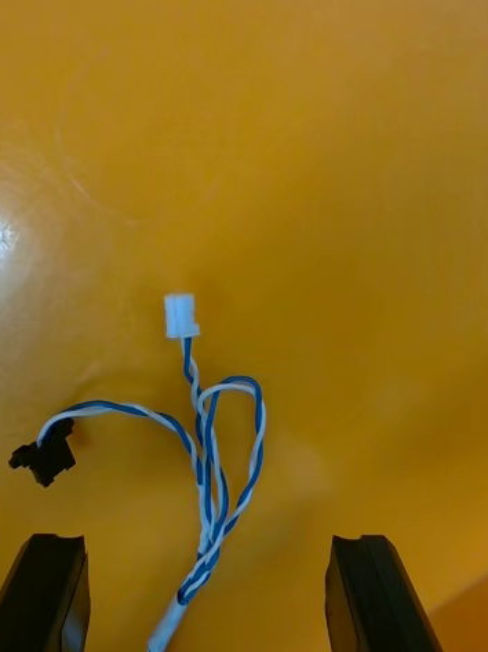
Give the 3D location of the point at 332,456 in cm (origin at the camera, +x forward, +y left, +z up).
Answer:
(12.8, -2.0, -3.0)

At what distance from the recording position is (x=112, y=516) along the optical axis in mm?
134

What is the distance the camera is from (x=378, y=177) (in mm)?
102

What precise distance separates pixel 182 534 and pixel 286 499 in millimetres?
27

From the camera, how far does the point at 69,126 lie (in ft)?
0.32

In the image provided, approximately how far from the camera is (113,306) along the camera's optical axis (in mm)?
112

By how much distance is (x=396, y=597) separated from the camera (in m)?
0.09

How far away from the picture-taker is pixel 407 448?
0.13m

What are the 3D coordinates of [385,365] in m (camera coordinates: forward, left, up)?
(0.119, -0.030, -0.008)

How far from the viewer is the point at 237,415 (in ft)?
0.40

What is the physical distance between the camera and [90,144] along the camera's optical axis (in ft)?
0.32

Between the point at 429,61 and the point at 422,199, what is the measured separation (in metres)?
0.03

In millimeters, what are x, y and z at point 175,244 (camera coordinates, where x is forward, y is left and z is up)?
(107, 14, 16)

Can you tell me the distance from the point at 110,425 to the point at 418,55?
9.7 centimetres

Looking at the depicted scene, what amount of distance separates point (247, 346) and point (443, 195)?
49mm

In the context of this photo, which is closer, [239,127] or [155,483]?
[239,127]

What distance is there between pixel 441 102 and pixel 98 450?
4.01 inches

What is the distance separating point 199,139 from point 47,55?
31 millimetres

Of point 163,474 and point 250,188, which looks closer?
point 250,188

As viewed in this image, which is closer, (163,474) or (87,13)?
(87,13)

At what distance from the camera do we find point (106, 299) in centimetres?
11.1
